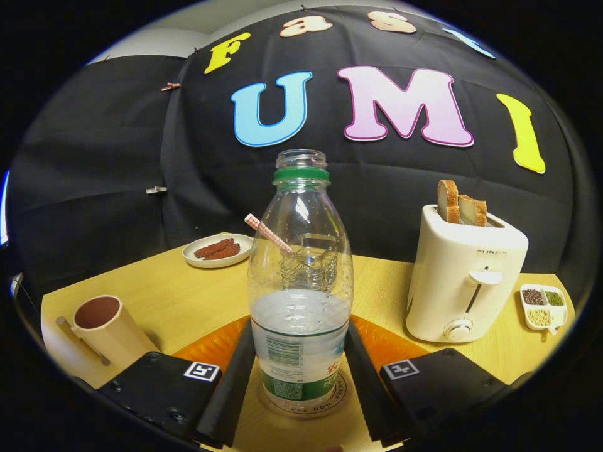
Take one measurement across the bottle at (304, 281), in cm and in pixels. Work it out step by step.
Real span ≈ 5.4 cm
Edge pixels: (249, 281), (352, 281)
Span in the image = 352 - 249 = 103 px
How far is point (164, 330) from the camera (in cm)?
23.3
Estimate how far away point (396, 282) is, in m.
0.334
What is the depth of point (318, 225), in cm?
9.9
